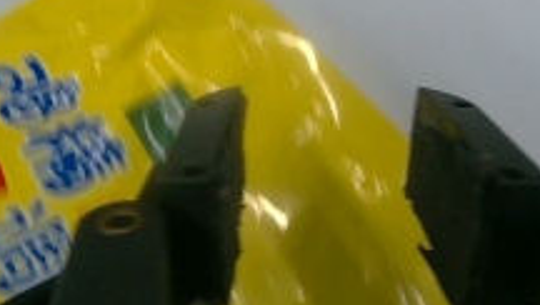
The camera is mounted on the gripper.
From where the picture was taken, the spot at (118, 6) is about 6.1 inches away.
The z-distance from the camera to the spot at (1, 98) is 5.7 inches.
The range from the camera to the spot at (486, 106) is 6.3 inches.
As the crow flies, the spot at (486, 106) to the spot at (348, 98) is 1.8 inches.
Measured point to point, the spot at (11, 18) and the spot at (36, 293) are 4.5 inches apart.
